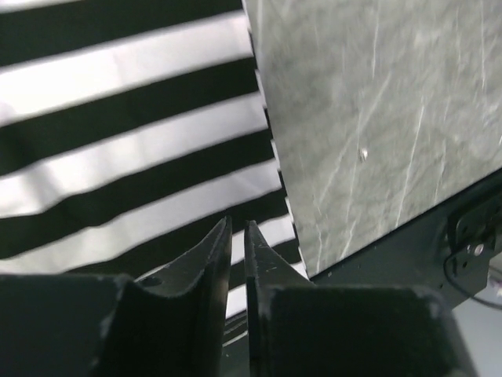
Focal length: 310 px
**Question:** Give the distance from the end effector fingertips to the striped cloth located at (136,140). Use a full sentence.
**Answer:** Measured at the fingertips, my distance to the striped cloth is 65 millimetres.

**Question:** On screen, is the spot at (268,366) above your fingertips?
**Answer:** No.

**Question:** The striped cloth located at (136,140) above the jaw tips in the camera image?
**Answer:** Yes.

